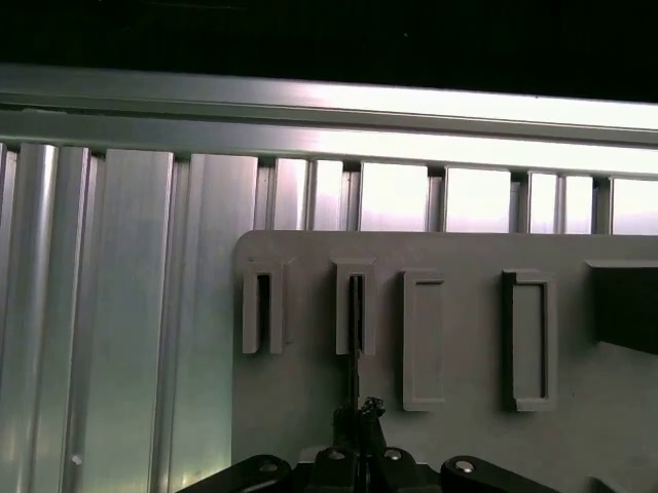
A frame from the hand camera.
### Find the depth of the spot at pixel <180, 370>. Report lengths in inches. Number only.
7.2

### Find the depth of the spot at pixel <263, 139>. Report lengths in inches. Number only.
7.4

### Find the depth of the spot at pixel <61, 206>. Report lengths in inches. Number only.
7.3

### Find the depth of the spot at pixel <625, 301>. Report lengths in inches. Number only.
6.5

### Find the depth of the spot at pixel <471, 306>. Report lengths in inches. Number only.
7.1

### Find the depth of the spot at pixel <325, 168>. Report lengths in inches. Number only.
7.4

